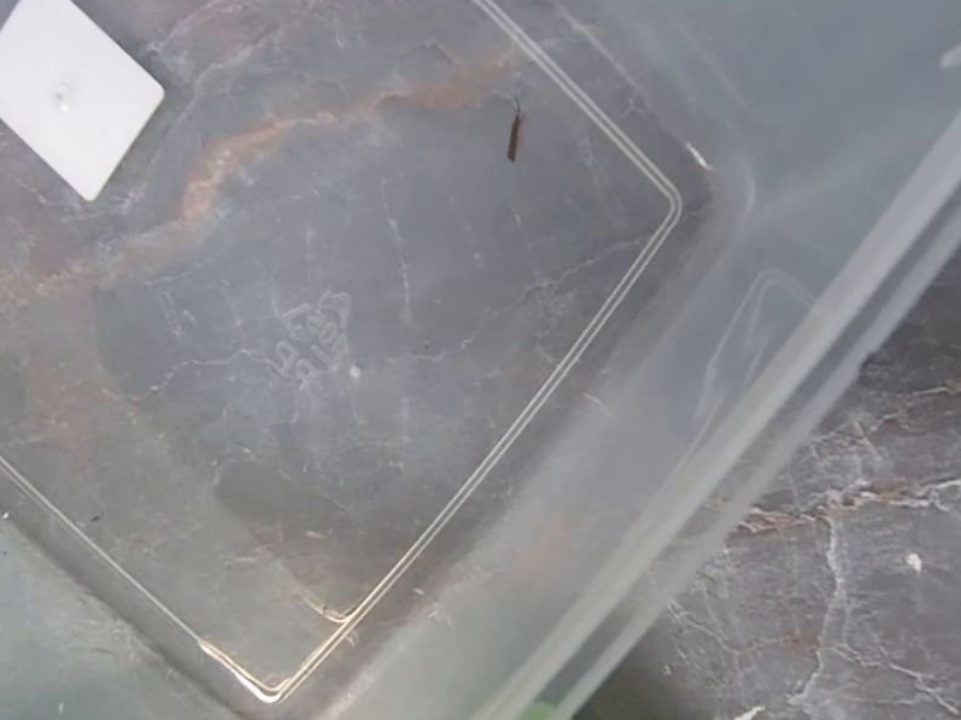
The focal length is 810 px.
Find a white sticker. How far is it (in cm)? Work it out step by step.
Location: (68, 89)
Endpoints: (1, 27), (128, 147)
Size in the image = √((128 − 1)² + (147 − 27)²) = 175 px
True size ≈ 4.1 cm
Depth = focal length × true size ÷ size in the image = 810 × 4.1 ÷ 175 = 19.0 cm
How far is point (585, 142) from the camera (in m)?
0.174
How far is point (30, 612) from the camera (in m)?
0.205
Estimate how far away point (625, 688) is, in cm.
18.5
